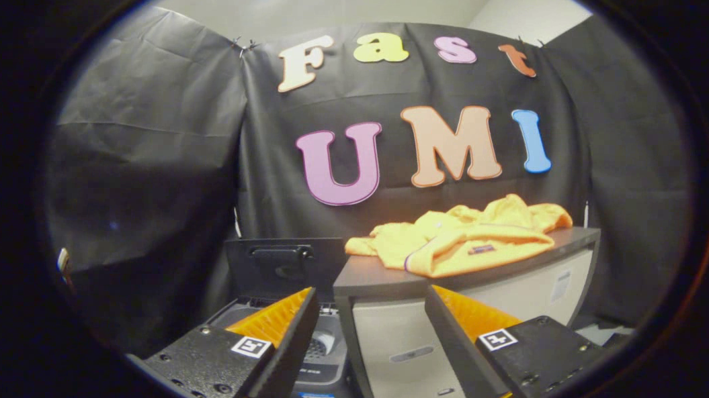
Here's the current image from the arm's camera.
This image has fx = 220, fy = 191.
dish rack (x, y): no dish rack in this image
proximity winner the clothes at (462,240) vs the surface at (353,77): the clothes at (462,240)
pale cabinet pixel: (408,347)
